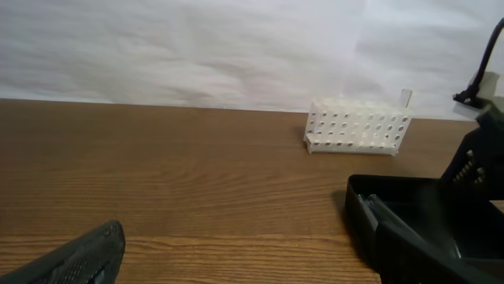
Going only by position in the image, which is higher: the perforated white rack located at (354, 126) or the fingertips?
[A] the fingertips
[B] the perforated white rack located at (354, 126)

B

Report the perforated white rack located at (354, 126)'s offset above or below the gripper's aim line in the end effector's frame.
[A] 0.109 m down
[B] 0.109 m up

A

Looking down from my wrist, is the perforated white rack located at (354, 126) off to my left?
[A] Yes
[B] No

B

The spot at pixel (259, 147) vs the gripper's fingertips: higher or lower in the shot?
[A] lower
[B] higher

B

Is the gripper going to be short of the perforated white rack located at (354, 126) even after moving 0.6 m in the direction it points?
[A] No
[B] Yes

A

